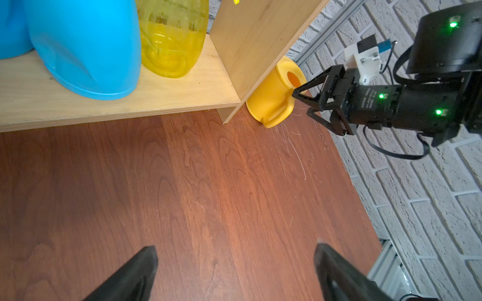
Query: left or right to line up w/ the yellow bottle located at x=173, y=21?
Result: Pretty sure it's left.
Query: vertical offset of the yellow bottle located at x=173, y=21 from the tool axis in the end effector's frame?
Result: The gripper should go 5.0 in up.
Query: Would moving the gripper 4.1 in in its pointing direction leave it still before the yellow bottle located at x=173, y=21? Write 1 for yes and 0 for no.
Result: 1
